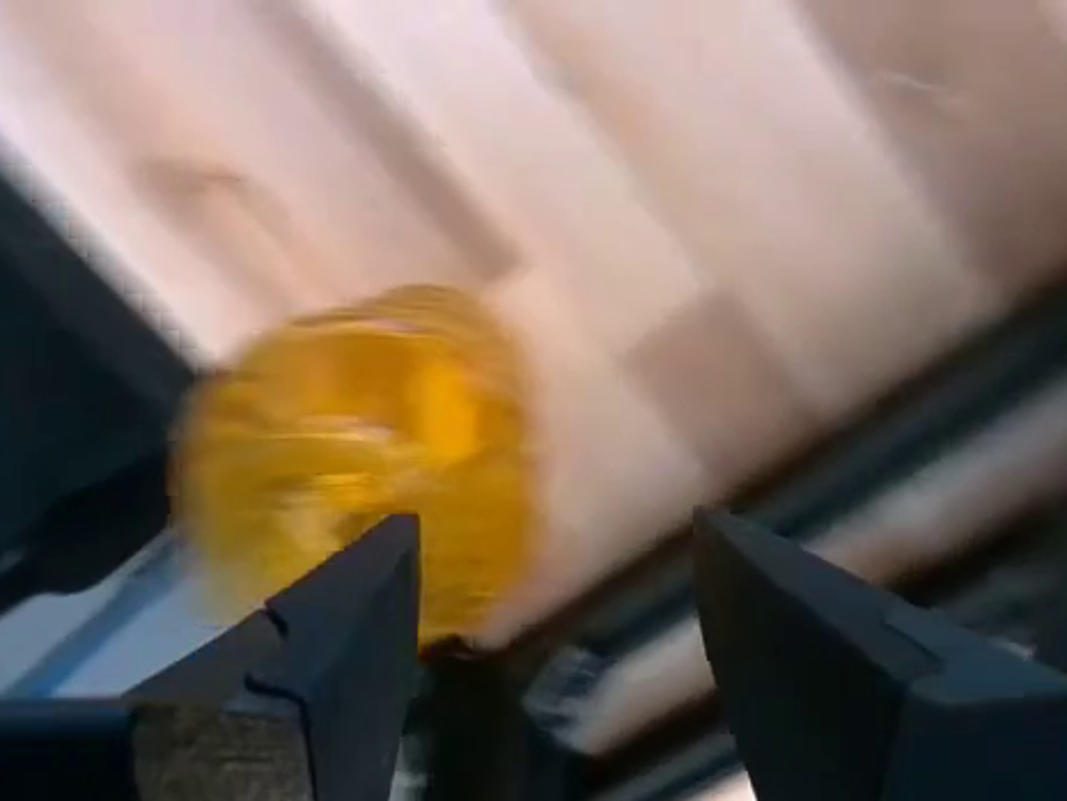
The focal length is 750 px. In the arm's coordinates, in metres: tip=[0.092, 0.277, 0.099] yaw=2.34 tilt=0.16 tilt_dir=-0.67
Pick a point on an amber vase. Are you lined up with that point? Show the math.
Amber vase: pixel (352, 460)
Spot straight below the gripper: (585, 338)
Gap right in the picture ≈ -0.039 m
Gap up in the picture ≈ 0.000 m
Picture right, in the arm's axes = (cos(yaw), sin(yaw)) = (cos(2.34), sin(2.34)) = (-0.696, 0.718)
Picture up, in the arm's axes = (-sin(yaw), cos(yaw)) = (-0.718, -0.696)
Move = gap right × picture right + gap up × picture up = -0.039 × (-0.696, 0.718) + 0.000 × (-0.718, -0.696) = (0.027, -0.028) m
New position = tip + move = (0.092, 0.277) + (0.027, -0.028) = (0.119, 0.249) m
Distance to move = √(0.027² + (-0.028)²) = 0.039 m
Lined up (within 0.02 m)? 0.039 ≥ 0.02, so no
